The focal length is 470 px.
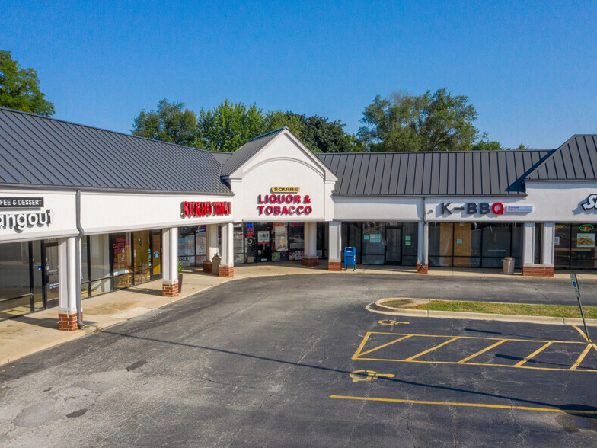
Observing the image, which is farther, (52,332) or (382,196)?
(382,196)

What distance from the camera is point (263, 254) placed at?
31376mm

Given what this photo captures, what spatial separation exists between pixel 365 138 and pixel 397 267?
42113 mm

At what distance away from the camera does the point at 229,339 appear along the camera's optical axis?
1467cm

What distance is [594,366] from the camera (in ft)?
39.5

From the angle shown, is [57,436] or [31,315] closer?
[57,436]

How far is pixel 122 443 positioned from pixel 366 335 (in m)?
8.48

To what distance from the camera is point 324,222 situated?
30.3 meters

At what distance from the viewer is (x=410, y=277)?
2614cm

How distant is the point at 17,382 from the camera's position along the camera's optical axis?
11.2m

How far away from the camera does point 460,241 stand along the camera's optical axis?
2942 cm

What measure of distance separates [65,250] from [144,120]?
6047 centimetres

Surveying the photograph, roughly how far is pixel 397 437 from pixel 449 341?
6.37 meters

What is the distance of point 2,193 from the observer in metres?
12.9

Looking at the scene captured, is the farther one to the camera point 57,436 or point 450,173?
point 450,173

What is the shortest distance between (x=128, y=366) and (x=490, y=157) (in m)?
24.6

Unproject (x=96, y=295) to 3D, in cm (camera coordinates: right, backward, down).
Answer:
(-893, -2074, 315)

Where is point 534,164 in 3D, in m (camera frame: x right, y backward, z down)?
(14.11, -27.65, -3.52)

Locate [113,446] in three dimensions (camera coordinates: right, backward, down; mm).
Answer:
(-3283, -8339, 3961)

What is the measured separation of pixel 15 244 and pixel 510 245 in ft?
85.9

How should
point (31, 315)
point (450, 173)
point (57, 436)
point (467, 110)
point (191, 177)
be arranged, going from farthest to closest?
point (467, 110), point (450, 173), point (191, 177), point (31, 315), point (57, 436)

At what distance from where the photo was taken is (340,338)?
1468 centimetres

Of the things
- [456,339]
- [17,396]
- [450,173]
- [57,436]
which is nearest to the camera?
[57,436]
